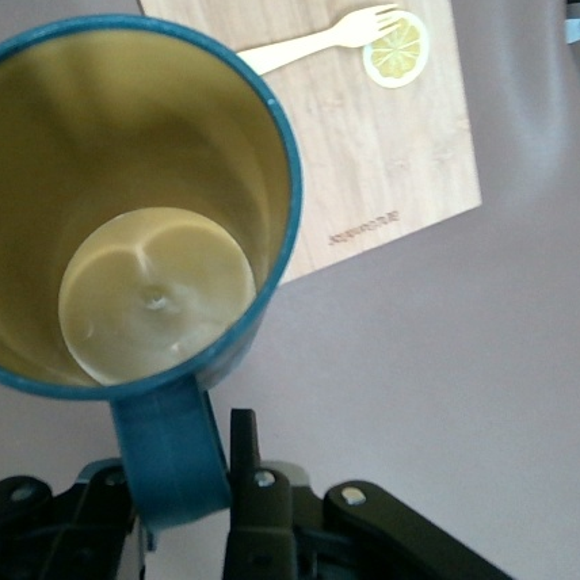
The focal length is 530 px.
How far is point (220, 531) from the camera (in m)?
0.62
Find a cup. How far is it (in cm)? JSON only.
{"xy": [90, 119], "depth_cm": 13.5}
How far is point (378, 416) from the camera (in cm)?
60.5
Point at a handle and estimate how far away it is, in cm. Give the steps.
Pixel: (171, 450)
Edges: (125, 466), (219, 441)
Size in the image = sqrt((219 - 125)**2 + (466 - 441)**2) = 97 px
Physical size ~ 1.9 cm
Depth = focal length * physical size / size in the image = 530 * 1.9 / 97 = 10.4 cm
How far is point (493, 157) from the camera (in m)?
0.50
